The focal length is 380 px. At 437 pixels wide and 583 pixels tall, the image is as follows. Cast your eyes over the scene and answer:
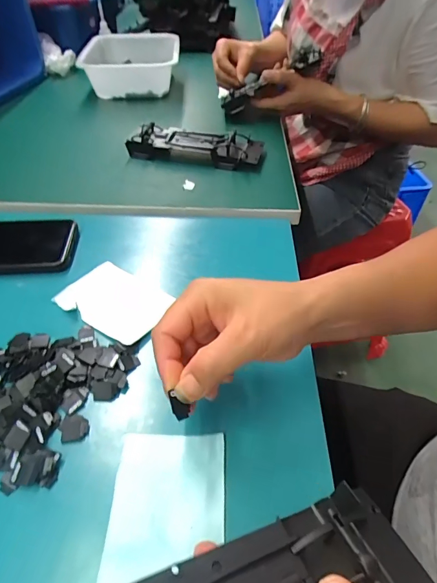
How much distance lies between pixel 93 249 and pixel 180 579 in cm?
32.3

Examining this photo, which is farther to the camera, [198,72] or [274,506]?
[198,72]

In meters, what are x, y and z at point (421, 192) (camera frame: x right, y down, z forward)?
(0.744, -0.363, 1.391)

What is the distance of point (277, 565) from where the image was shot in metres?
0.174

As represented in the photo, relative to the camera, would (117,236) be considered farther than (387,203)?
No

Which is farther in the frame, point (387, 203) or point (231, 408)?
point (387, 203)

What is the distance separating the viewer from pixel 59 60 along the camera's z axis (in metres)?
0.774

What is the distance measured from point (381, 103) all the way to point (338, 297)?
534 mm

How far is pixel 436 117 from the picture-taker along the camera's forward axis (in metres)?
0.615

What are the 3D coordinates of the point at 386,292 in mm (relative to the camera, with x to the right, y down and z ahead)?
(128, 1, 291)

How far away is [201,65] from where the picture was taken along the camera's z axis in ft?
2.865

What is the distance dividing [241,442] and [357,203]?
2.151ft

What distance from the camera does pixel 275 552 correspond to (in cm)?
17.8

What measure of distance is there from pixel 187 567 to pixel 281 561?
0.145 feet

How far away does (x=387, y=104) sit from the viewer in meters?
0.658

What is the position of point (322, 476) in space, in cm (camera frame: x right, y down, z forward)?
(6.7, 11.9, 24.5)

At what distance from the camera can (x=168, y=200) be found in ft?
1.562

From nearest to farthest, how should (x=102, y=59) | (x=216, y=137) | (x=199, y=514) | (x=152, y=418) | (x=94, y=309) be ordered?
(x=199, y=514)
(x=152, y=418)
(x=94, y=309)
(x=216, y=137)
(x=102, y=59)

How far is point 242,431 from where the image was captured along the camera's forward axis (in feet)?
0.897

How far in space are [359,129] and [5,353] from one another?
648 millimetres

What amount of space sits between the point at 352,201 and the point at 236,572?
0.743 meters

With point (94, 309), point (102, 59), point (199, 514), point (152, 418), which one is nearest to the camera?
point (199, 514)

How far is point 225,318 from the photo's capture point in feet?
0.796
